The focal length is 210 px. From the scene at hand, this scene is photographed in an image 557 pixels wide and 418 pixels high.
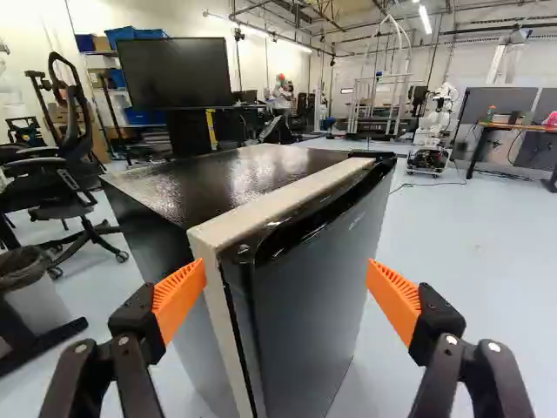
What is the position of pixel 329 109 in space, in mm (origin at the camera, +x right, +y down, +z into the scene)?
(1689, -4379, 8262)

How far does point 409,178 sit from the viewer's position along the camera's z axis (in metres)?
2.904

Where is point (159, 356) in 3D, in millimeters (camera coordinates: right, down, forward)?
(-73, 79, 118)

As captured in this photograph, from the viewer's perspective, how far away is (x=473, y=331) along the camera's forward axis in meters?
0.932

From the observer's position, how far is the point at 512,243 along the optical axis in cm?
153.4

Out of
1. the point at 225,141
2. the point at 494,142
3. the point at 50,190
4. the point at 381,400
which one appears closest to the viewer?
the point at 381,400

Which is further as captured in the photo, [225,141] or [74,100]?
[225,141]

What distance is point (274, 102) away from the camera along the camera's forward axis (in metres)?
5.633

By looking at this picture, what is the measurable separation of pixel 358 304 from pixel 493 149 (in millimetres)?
3740

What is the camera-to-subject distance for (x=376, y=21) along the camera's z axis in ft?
20.423

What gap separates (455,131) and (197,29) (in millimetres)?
5658

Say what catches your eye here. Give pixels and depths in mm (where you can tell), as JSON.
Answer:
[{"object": "office chair", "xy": [73, 165], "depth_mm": 1083}, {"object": "dark door", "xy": [318, 296], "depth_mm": 306}, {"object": "pale strip", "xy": [287, 197], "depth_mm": 277}, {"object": "bin", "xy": [30, 296]}]

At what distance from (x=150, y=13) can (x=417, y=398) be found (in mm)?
6225

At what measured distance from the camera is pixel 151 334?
0.367 feet

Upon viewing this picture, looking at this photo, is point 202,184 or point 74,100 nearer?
point 202,184

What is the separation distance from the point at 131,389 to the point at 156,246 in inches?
9.96

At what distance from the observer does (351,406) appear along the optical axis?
2.283 ft

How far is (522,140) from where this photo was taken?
8.671ft
